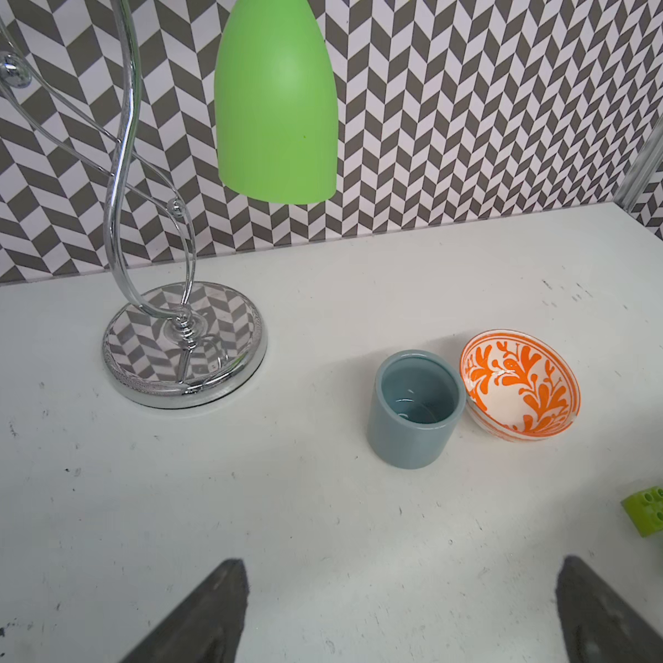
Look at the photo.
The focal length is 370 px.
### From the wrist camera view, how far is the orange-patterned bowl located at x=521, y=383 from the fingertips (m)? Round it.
Looks like 0.33 meters.

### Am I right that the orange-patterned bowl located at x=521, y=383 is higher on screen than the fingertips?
Yes.

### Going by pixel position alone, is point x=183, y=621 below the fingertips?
Yes.

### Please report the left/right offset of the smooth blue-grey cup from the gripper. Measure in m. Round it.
Probably 0.03 meters right.

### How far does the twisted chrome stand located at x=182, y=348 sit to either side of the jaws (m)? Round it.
0.19 meters left, roughly.

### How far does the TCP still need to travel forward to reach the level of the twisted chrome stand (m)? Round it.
0.26 meters along the approach axis.

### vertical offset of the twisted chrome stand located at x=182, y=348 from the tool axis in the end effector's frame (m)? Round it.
The gripper's vertical error to the twisted chrome stand located at x=182, y=348, expressed in its own frame, is 0.07 meters down.

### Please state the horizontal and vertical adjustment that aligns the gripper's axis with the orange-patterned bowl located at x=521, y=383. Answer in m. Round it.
It's 0.14 meters right and 0.11 meters down in the gripper's frame.

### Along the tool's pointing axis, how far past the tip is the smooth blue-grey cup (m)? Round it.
Roughly 0.23 meters ahead of the tips.

